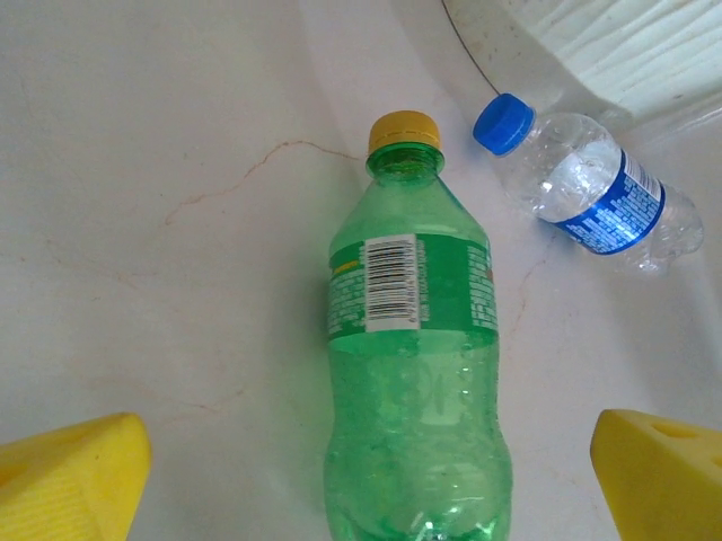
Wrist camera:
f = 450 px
Prompt: Point to a blue-capped bottle. If it isn't there, say 'skip'.
Response: [587, 186]

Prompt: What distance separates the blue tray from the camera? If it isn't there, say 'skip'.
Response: skip

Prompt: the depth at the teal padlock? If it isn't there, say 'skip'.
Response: skip

Prompt: Point to the green bottle, then give the depth in centimeters. If it isn't there, say 'skip'.
Response: [412, 372], 12.7 centimetres

Prompt: Depth estimate for point [210, 436], please.
Response: about 14.5 centimetres

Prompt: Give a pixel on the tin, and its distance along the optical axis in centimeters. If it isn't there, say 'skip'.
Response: skip

